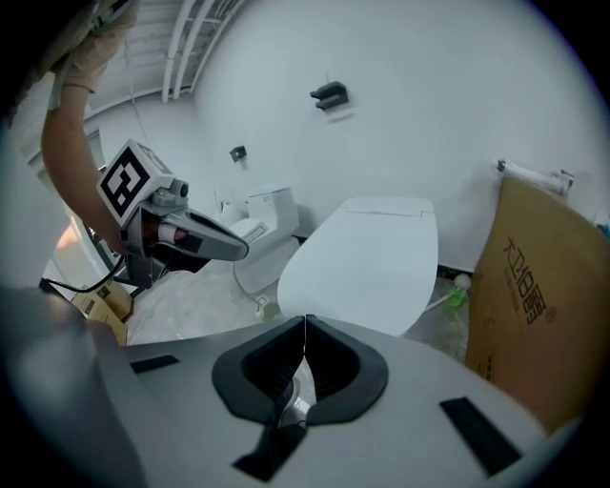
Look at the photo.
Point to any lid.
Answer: [367, 267]
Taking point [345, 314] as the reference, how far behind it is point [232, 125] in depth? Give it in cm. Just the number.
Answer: 94.9
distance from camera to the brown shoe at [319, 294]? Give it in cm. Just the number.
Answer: no brown shoe in this image
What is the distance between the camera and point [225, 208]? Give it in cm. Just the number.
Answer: 156.2
